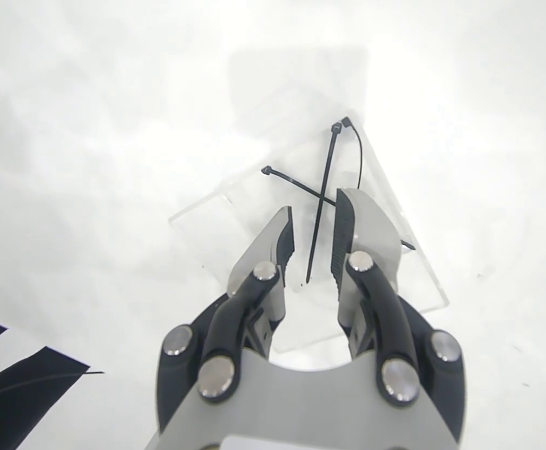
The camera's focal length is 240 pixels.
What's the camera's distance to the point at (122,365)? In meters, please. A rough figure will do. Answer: 0.27 m
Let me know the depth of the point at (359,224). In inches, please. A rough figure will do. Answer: 4 in
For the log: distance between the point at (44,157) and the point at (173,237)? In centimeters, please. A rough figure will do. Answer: 9 cm
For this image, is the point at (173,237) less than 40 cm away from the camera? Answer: yes
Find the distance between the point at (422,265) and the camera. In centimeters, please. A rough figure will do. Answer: 13 cm
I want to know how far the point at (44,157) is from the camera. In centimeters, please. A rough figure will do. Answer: 17 cm
